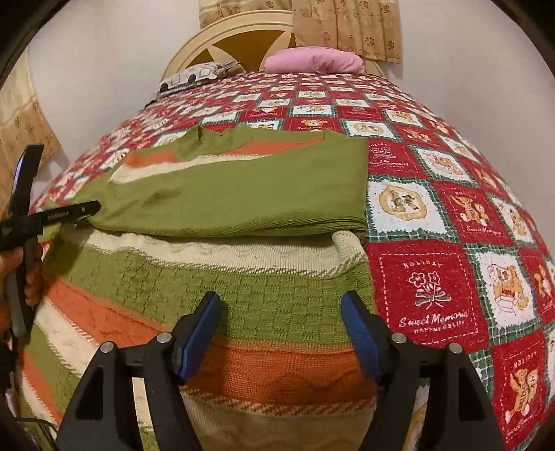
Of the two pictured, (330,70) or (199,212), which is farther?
(330,70)

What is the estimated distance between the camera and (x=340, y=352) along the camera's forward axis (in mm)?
90

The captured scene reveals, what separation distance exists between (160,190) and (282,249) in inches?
6.29

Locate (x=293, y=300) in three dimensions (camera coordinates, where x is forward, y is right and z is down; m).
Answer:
(0.114, 0.008, 0.034)

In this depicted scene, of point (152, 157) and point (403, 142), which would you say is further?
point (152, 157)

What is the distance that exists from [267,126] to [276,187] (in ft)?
0.704

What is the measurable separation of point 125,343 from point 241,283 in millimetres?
91

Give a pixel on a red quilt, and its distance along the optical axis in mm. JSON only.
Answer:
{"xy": [451, 243], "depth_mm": 132}

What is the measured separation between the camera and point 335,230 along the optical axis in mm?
134

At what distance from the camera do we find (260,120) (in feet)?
1.138

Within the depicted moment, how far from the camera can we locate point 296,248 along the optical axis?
0.139 meters

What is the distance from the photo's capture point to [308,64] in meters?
0.819

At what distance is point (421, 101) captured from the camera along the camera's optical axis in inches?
46.43

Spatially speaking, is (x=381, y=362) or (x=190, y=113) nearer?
(x=381, y=362)

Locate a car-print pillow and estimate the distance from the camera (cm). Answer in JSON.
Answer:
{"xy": [194, 76], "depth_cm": 102.1}

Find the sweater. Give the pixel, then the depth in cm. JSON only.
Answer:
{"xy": [242, 194], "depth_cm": 17.3}

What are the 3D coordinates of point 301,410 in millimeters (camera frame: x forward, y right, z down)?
(73, 10, 77)

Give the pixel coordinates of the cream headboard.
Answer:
[222,37]

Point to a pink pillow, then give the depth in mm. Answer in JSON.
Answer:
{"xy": [312, 60], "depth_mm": 798}

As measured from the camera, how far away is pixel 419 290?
0.111m

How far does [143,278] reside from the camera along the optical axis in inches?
5.20

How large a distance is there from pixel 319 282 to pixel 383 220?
0.275ft
